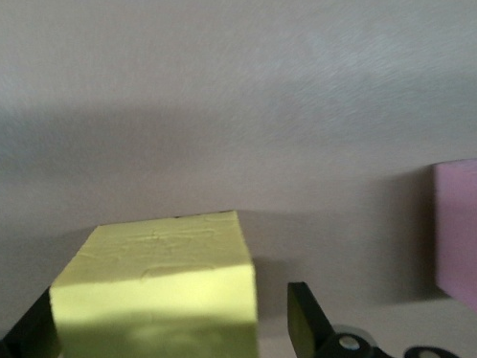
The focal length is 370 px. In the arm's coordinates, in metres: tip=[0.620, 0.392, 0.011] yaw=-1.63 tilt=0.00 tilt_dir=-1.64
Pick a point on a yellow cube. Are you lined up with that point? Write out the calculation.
Yellow cube: pixel (159, 300)
Where the gripper would land: (180, 287)
Offset right in the picture ≈ -0.003 m
Offset up in the picture ≈ 0.022 m, ignoring height (the point only appears below the landing spot because of the viewpoint)
Picture right, in the arm's axes = (cos(yaw), sin(yaw)) = (cos(-1.63), sin(-1.63)) = (-0.059, -0.998)
Picture up, in the arm's axes = (-sin(yaw), cos(yaw)) = (0.998, -0.059)
Move = offset right * picture right + offset up * picture up = -0.003 * (-0.059, -0.998) + 0.022 * (0.998, -0.059) = (0.022, 0.002) m
Target = tip + move = (0.620, 0.392) + (0.022, 0.002) = (0.642, 0.394) m
Distance to move = sqrt(0.022^2 + 0.002^2) = 0.022 m
Lined up (within 0.02 m)? 0.022 >= 0.02, so no
